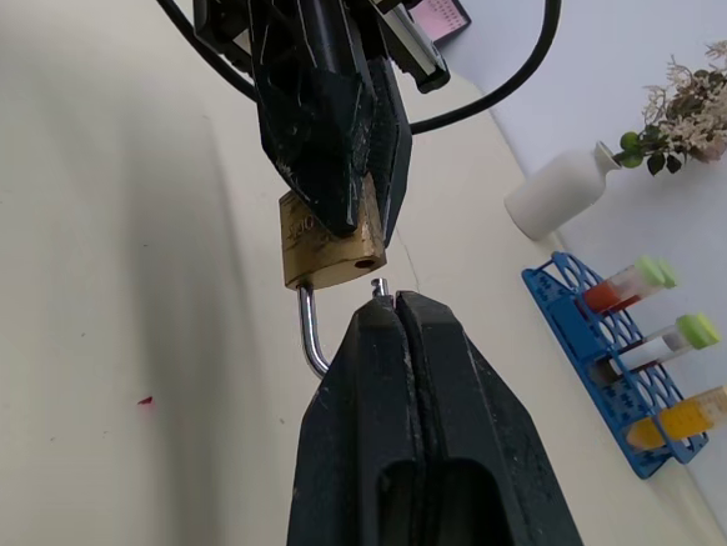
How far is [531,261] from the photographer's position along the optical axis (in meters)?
0.630

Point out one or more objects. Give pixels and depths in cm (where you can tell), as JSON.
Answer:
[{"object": "brass padlock", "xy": [330, 246], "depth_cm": 11.0}, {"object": "silvery shackle", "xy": [311, 330]}]

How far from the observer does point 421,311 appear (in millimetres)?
82

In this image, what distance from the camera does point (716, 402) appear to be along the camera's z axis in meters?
0.475

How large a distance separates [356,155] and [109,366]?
0.157m

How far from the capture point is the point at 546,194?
2.044 feet

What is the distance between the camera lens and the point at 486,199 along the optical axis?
64.3cm

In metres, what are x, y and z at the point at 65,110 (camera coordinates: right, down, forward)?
(-0.162, -0.088, 0.259)

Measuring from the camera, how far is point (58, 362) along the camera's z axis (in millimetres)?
191

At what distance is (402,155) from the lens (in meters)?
0.136

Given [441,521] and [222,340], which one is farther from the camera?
[222,340]

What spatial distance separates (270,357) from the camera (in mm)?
264

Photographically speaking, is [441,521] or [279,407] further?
[279,407]

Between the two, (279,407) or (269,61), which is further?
(279,407)

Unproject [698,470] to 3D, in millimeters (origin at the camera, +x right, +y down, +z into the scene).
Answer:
(391, 230, 587)

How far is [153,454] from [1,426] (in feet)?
0.179

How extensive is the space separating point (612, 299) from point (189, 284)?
453 millimetres

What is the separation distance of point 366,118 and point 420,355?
0.063 meters
